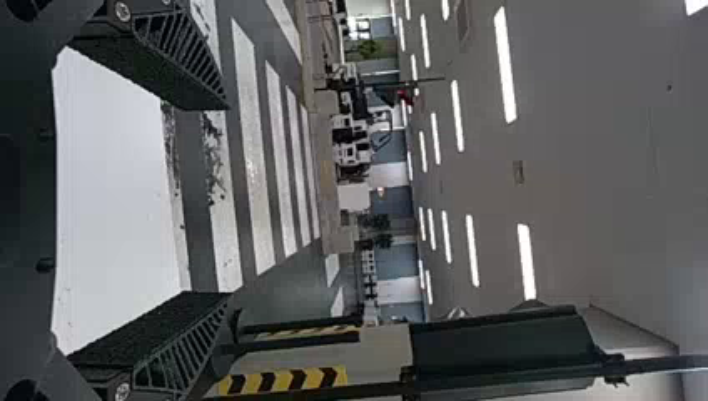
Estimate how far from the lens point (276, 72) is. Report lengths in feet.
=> Close to 14.8 ft.
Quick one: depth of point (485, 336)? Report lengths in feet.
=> About 4.9 ft from the camera.
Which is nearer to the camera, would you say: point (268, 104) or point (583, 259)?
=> Point (583, 259) is nearer the lens.
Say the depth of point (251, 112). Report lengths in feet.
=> It's 11.1 ft away.
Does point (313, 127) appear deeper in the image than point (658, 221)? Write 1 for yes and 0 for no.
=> 1
